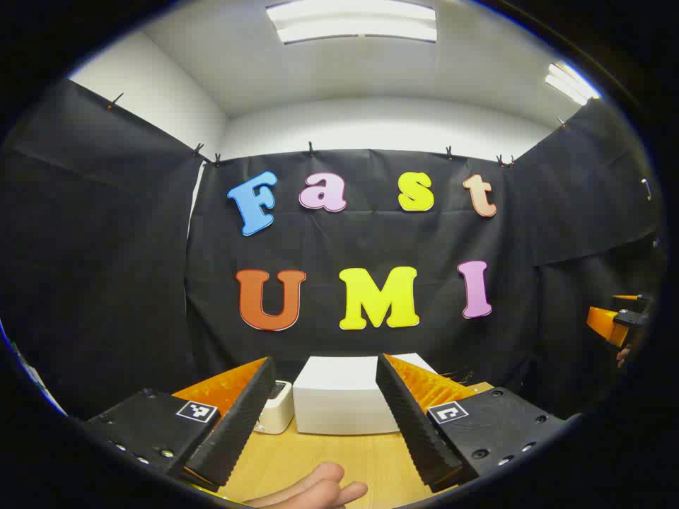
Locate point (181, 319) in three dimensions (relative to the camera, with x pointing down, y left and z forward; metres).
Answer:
(0.314, 0.673, 0.757)

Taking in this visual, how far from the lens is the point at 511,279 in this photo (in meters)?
0.847

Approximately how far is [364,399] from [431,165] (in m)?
1.182

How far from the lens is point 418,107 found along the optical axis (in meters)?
1.325

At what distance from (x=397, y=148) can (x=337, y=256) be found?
764 millimetres

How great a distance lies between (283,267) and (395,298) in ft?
1.588

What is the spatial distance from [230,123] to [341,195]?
1.615 meters

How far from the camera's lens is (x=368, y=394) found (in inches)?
17.32

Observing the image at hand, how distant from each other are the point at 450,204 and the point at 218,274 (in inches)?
44.67

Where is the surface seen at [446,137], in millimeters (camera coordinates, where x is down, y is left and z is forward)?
(-894, -731, 1209)

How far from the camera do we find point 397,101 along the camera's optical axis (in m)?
1.402

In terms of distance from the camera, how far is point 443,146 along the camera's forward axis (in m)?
1.088

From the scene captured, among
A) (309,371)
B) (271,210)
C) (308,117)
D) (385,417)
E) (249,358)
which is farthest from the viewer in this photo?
(308,117)

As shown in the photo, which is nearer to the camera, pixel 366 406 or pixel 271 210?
pixel 366 406

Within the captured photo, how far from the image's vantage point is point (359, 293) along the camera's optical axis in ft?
2.941

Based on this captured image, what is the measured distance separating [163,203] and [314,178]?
2.362 feet

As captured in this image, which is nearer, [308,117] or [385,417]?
[385,417]

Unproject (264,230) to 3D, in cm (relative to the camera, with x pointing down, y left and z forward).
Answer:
(-12.0, 32.9, 95.6)

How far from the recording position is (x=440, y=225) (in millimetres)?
957

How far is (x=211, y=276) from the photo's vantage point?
0.866 metres

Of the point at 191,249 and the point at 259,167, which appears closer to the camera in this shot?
the point at 191,249

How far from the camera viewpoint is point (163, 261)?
728 millimetres

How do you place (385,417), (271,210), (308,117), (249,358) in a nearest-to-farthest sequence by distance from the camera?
(385,417) < (249,358) < (271,210) < (308,117)
